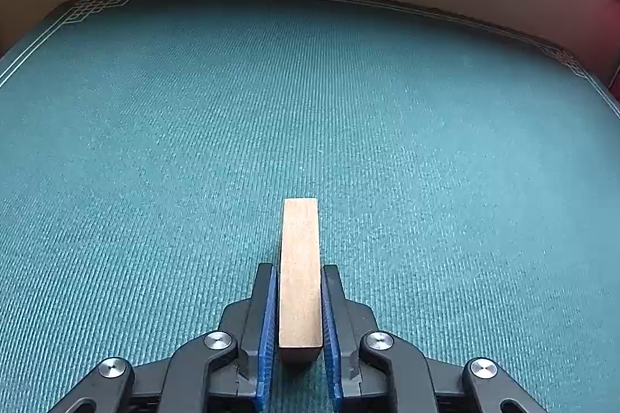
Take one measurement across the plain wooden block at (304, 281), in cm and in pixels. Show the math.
True size ≈ 1.3 cm
Edge pixels: (279, 282), (320, 281)
Size in the image = √((320 - 279)² + (282 - 281)²) = 41 px
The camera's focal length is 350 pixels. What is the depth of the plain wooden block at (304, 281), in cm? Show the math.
Depth = focal length × true size / size in the image = 350 × 1.3 / 41 = 11.1 cm
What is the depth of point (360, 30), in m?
0.308
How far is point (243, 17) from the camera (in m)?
0.306
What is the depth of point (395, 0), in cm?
38.5
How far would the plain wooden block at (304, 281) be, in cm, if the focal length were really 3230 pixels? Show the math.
Depth = focal length × true size / size in the image = 3230 × 1.3 / 41 = 102.4 cm
